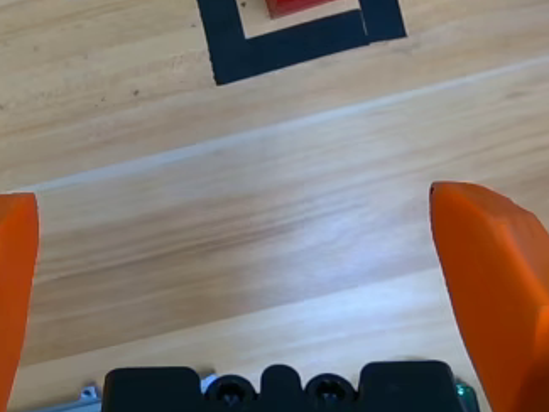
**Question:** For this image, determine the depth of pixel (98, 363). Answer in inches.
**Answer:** 13in

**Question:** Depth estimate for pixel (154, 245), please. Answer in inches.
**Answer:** 13in

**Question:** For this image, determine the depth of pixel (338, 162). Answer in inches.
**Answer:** 14in

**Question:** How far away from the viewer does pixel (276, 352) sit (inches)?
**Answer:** 14in

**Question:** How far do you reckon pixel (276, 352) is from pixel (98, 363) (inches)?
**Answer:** 4in

